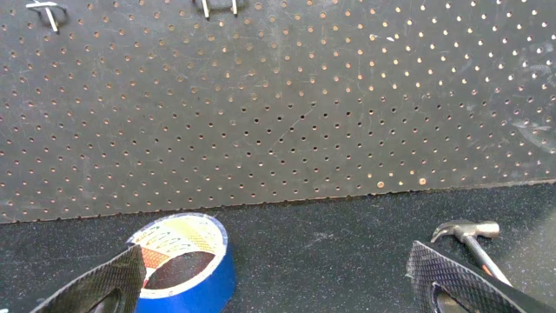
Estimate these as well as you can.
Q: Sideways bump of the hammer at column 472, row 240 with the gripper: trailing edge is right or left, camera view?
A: Left.
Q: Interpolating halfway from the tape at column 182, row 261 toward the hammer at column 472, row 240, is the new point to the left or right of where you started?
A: Right.
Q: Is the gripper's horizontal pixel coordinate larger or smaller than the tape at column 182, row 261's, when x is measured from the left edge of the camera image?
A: Larger.
